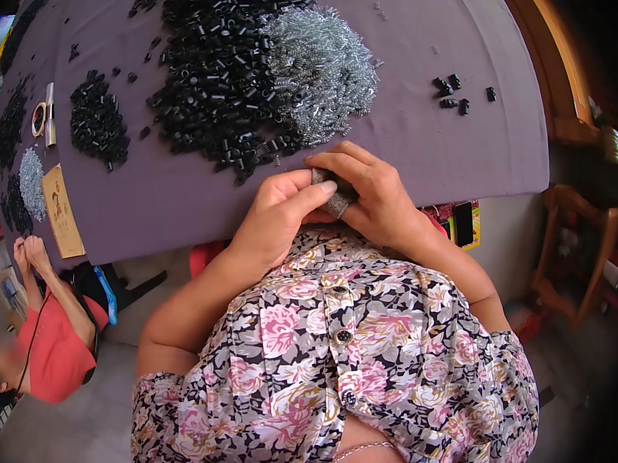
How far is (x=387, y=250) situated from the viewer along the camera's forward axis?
28.0cm

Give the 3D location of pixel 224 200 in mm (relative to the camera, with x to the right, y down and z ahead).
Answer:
(-107, -40, 288)

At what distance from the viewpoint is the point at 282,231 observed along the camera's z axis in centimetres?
20.5

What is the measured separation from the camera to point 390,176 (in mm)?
204

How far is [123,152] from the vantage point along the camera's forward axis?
25.0 cm

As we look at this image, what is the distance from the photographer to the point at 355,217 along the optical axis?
227 millimetres

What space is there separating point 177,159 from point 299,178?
17.4 cm

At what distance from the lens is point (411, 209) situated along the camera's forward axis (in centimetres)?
22.5

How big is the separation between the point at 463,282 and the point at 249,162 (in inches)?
11.75

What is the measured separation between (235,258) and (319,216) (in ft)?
0.370

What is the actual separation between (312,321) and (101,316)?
80.9 centimetres

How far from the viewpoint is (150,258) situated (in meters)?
0.995

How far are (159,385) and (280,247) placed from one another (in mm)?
189

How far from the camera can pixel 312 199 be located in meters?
0.207

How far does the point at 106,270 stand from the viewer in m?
0.624

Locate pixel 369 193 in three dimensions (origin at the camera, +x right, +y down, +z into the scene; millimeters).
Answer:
(54, -34, 202)

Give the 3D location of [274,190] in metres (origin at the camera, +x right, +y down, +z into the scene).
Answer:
(-0.032, -0.038, 0.219)
